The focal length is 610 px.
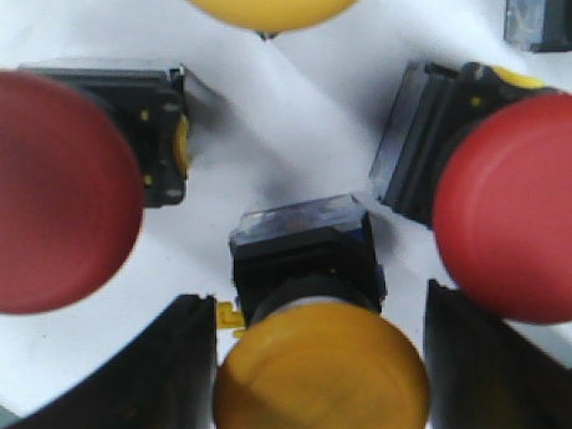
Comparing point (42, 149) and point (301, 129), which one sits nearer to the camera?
point (42, 149)

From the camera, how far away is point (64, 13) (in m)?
0.155

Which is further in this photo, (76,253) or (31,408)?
(31,408)

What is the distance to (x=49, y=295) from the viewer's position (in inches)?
3.81

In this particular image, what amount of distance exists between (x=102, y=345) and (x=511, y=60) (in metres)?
0.143

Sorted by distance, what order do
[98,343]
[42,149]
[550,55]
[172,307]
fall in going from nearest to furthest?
[42,149] < [172,307] < [550,55] < [98,343]

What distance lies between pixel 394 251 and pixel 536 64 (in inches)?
2.57

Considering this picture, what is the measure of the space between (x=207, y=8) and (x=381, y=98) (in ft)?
0.285

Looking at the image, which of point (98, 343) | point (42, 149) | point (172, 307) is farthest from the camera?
point (98, 343)

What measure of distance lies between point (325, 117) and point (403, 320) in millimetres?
67

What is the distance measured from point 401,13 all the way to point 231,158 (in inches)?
2.35

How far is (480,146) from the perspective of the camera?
0.305 ft

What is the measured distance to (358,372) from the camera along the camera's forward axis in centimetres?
10.3

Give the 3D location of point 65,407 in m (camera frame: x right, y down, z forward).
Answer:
(-0.027, 0.024, 0.079)

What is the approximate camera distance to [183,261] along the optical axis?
0.178 metres

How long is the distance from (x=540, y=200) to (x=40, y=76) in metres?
0.078

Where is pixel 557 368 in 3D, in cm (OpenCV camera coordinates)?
(3.9, 2.2, 8.8)

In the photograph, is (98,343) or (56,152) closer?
(56,152)

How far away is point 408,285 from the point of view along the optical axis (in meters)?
0.182

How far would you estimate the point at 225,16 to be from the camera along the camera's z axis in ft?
0.281

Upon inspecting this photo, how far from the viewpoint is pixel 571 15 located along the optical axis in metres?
0.126

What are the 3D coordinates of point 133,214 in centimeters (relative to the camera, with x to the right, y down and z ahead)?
(-2.3, 0.0, 9.5)

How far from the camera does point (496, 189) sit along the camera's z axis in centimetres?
9.3
